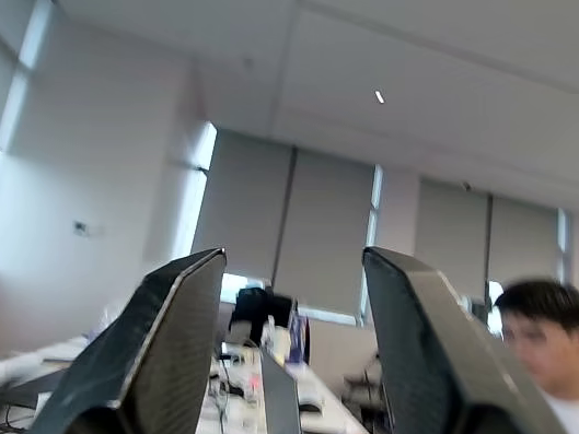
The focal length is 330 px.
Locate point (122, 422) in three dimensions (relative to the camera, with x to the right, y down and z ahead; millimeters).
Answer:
(-26, 32, 51)

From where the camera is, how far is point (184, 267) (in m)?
0.078

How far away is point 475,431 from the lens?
50 millimetres

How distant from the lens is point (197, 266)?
8.1 centimetres

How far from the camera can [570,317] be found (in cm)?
64.8

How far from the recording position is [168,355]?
63mm

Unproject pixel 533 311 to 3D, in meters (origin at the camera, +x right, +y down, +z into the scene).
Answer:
(0.504, 0.194, 0.662)

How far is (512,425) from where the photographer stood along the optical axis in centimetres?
4.5

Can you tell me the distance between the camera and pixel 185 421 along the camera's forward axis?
0.069 meters

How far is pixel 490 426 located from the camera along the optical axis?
48mm

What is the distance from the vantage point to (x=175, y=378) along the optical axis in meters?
0.065
